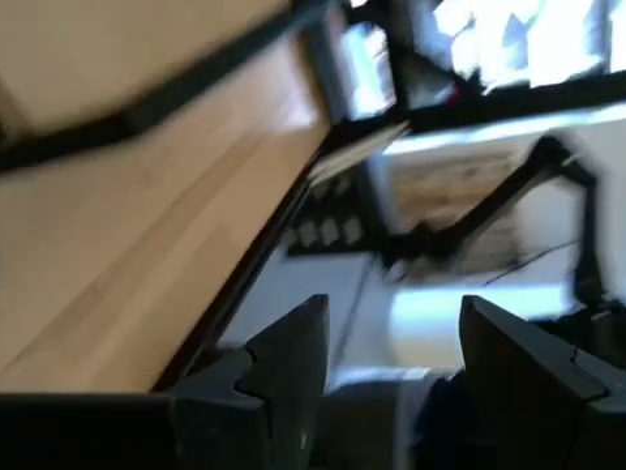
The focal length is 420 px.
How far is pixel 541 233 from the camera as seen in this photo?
3125mm

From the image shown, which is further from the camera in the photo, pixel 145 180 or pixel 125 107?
pixel 145 180

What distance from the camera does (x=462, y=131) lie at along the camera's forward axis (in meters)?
0.58

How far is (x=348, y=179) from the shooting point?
711 millimetres

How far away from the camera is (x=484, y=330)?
8.7cm

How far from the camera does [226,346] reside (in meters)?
0.40

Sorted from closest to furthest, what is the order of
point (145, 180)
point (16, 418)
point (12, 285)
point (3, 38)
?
point (16, 418)
point (3, 38)
point (12, 285)
point (145, 180)

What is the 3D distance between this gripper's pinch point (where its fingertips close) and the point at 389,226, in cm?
69.4

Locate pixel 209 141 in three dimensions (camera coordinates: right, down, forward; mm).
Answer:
(-98, -89, 418)

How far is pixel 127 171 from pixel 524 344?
322 mm

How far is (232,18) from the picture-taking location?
0.689 ft

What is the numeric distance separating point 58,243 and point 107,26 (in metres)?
0.18

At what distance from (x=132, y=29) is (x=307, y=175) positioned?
0.43 meters

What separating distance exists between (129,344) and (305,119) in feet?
1.27

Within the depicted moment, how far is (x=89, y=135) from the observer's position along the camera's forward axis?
0.404 ft

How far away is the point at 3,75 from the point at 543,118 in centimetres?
57.8

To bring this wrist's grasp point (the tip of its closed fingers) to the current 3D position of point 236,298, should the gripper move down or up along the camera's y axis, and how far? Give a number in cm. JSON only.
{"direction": "down", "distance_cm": 4.3}

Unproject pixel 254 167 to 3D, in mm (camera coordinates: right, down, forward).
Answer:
(-64, -75, 482)

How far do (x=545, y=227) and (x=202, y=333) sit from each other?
130.93 inches

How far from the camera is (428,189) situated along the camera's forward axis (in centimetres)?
348.9

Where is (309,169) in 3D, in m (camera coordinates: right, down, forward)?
(-0.003, -0.092, 0.599)

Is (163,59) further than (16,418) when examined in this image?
Yes

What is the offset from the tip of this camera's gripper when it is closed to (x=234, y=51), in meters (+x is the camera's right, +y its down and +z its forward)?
(-0.050, -0.088, 0.051)

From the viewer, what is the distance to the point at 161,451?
0.124ft

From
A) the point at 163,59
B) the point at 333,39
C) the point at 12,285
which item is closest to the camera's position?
the point at 163,59

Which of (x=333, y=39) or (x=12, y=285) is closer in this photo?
(x=12, y=285)

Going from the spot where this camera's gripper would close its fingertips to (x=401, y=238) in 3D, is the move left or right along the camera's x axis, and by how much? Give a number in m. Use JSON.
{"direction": "right", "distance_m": 0.147}
